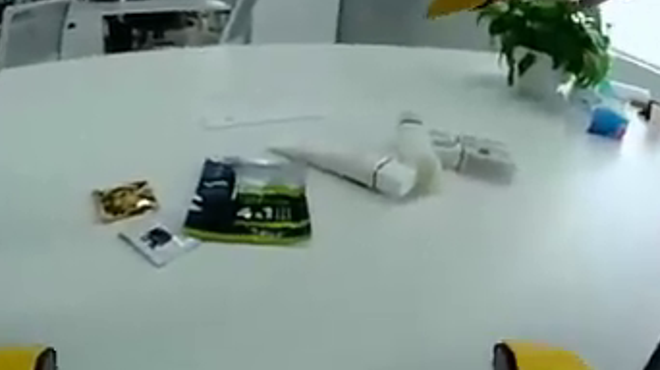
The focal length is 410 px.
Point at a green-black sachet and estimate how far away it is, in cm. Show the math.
Pixel: (247, 201)
Edges: (192, 200), (307, 200)
Span in pixels = 307 - 192 = 115 px
Actual span ≈ 11.8 cm
Depth = focal length · actual span / span in pixels = 410 · 11.8 / 115 = 42.1 cm
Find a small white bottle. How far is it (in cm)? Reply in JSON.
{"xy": [415, 147], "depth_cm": 47.9}
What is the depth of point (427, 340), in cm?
26.3
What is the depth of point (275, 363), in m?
0.244
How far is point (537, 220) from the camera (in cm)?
40.8
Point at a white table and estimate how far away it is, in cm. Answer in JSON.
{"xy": [290, 359], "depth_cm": 24.8}
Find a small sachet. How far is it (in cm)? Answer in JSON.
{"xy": [159, 243], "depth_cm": 34.4}
